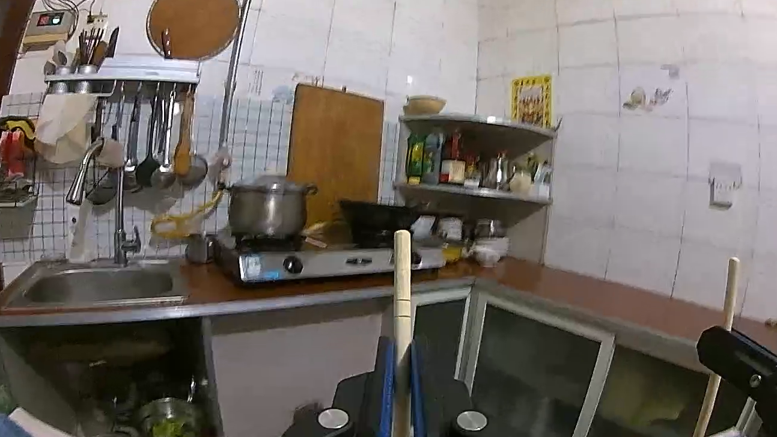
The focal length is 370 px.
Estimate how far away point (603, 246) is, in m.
1.458
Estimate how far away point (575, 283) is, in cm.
134.2
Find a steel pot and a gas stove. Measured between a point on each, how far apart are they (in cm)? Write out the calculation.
Steel pot: at (272, 205), depth ≈ 100.1 cm
Gas stove: at (302, 257), depth ≈ 97.0 cm
Gap in the image plane ≈ 17.7 cm
Depth gap = 100.1 − 97.0 = 3.1 cm
Total distance = √(gap in the image plane² + depth gap²) = √(17.7² + 3.1²) = 18.0 cm
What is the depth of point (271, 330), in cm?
92.9
